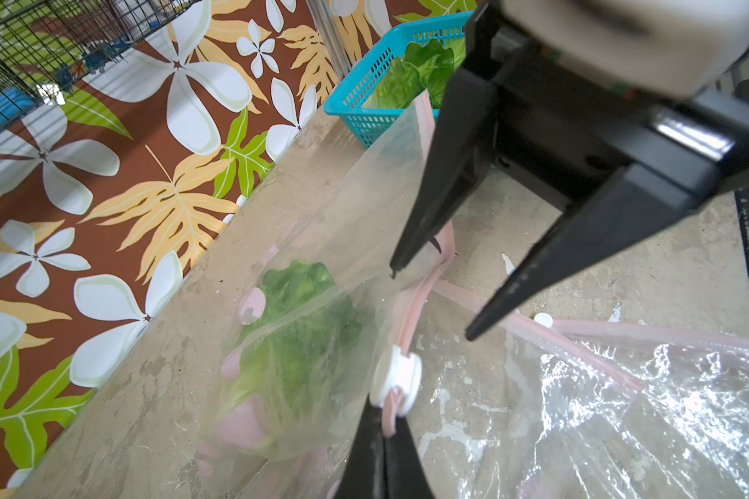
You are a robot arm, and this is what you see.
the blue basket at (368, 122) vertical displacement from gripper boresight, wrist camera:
up by 5.4 cm
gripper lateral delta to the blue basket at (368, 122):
left by 2.5 cm
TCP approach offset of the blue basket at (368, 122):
40.6 cm
